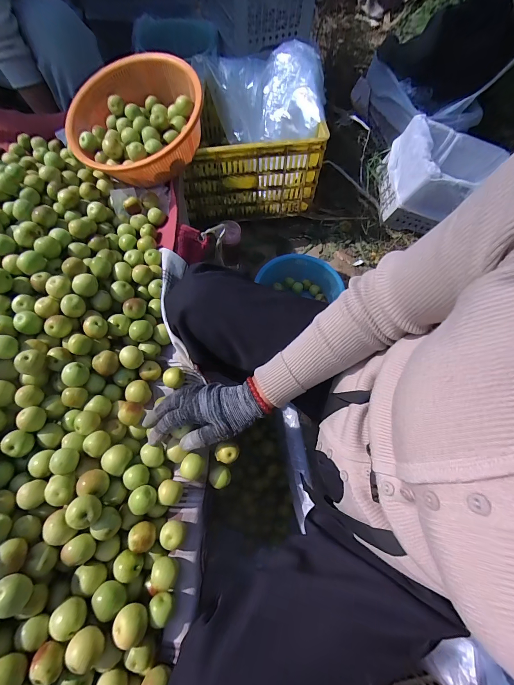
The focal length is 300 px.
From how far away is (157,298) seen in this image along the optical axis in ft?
1.72

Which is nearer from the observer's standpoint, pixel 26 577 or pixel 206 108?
pixel 26 577

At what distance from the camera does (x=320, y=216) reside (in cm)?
110.4

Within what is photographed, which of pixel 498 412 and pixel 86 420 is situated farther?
pixel 86 420

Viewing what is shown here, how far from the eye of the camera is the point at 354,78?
147.3cm

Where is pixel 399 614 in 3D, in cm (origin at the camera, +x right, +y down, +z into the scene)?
(15.2, 29.0, 32.5)

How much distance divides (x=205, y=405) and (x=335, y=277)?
2.214ft

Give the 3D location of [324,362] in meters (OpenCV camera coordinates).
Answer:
(0.084, 0.025, 0.381)

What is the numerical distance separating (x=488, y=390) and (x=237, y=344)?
0.32 meters

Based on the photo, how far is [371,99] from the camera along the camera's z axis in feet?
4.42

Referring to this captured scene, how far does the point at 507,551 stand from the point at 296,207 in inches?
43.14

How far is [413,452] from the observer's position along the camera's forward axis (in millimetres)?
208

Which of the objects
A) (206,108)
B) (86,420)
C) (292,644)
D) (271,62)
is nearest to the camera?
(292,644)

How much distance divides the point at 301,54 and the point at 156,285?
1001mm

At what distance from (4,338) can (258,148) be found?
0.78m

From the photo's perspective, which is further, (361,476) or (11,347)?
(11,347)

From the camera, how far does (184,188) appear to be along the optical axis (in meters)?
0.96

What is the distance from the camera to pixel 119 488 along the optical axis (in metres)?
0.39

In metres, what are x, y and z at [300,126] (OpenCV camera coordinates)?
(0.139, -0.688, 0.970)

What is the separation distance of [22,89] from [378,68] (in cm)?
132.5

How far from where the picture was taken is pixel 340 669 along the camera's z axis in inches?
11.65

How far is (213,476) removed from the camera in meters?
0.44

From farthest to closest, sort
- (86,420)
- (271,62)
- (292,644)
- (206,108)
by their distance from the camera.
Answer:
1. (206,108)
2. (271,62)
3. (86,420)
4. (292,644)
